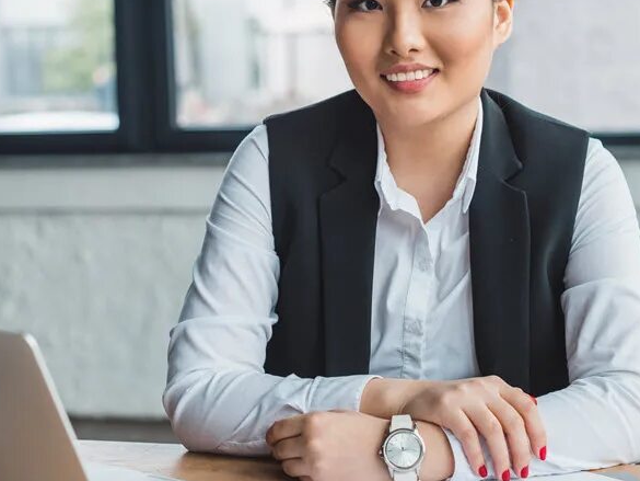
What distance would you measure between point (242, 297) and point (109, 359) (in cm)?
270

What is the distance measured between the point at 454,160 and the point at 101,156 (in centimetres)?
266

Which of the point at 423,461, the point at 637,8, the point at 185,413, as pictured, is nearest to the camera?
the point at 423,461

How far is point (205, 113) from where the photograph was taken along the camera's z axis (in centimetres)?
414

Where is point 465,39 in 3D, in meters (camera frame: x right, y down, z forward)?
(0.18, -0.25, 1.51)

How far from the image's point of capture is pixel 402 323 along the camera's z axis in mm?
1642

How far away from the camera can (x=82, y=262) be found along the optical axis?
4.19 meters

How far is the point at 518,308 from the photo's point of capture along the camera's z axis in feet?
5.17

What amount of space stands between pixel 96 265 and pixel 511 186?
277 cm

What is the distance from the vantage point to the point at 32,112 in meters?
4.30

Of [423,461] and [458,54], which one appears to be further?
[458,54]

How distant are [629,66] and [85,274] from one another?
6.26 feet

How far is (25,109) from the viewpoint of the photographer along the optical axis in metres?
4.31

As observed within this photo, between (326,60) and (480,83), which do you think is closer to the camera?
(480,83)

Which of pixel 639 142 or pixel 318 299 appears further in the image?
pixel 639 142

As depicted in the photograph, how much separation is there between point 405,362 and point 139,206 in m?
2.55

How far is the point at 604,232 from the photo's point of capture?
1.56m

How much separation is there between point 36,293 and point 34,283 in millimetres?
34

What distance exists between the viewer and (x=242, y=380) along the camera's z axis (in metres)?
1.42

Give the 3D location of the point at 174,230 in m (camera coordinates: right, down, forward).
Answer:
(-0.48, -0.03, 4.08)

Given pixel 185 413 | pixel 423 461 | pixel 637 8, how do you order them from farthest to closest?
pixel 637 8
pixel 185 413
pixel 423 461

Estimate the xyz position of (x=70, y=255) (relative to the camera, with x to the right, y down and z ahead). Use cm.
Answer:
(-84, 5, 420)

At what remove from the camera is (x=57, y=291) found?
4228 mm
